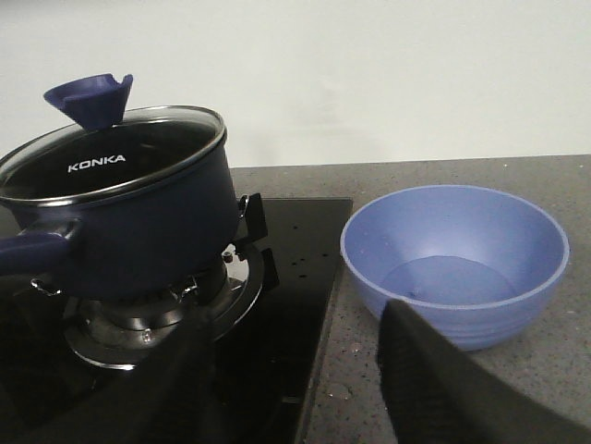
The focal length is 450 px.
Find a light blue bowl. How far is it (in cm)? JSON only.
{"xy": [475, 256], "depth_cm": 37.9}
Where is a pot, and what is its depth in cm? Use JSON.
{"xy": [124, 207], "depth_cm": 28.3}
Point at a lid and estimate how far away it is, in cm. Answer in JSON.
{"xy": [78, 171], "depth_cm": 29.4}
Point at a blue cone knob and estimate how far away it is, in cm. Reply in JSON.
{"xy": [93, 101], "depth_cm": 31.3}
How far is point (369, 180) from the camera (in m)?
0.56
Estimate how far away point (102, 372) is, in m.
0.35
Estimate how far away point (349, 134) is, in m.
0.60
